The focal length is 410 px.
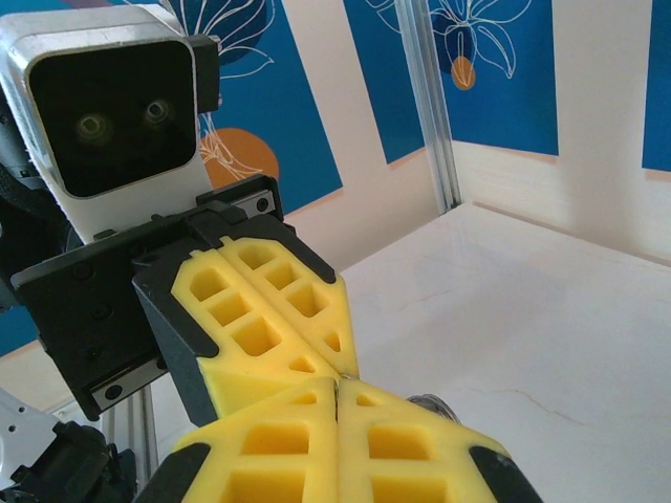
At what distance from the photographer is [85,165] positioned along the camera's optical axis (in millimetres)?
109

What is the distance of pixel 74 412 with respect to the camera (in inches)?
26.27

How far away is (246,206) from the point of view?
0.169 m

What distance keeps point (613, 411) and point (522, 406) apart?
0.085 metres

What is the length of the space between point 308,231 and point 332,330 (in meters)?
0.705

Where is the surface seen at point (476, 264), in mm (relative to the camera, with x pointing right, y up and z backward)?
(239, -22, -688)

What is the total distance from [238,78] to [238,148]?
11.2 centimetres

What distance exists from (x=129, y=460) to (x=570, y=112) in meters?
0.780

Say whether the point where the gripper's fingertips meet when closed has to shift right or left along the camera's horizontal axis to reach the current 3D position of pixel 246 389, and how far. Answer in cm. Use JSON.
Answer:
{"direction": "left", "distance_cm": 2.3}

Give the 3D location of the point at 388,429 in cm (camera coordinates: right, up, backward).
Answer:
(1.0, -3.1, -7.1)

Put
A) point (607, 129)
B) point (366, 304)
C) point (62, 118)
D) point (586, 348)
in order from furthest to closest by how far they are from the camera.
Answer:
point (366, 304) > point (607, 129) > point (586, 348) > point (62, 118)

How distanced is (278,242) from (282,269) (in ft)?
0.039

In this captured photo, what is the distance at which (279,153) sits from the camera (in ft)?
2.420

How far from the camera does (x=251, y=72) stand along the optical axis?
0.674 metres

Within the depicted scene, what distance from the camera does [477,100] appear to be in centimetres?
73.8

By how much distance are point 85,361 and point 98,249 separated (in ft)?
0.127

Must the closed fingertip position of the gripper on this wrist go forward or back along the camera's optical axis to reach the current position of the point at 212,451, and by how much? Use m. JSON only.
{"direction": "back", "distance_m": 0.032}

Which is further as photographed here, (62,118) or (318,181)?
(318,181)

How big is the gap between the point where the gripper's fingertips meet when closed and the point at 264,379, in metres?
0.019

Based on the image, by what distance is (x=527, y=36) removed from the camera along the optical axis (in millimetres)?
595

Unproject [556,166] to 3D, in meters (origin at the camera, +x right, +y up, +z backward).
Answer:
(0.357, 0.137, -0.656)

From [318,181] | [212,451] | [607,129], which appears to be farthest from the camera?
[318,181]

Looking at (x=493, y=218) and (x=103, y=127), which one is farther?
(x=493, y=218)

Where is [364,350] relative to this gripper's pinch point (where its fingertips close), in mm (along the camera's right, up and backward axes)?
(43, -109, -501)

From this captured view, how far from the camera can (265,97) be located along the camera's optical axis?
2.288 feet

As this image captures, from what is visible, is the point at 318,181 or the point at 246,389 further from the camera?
the point at 318,181

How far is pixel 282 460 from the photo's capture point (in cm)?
6.0
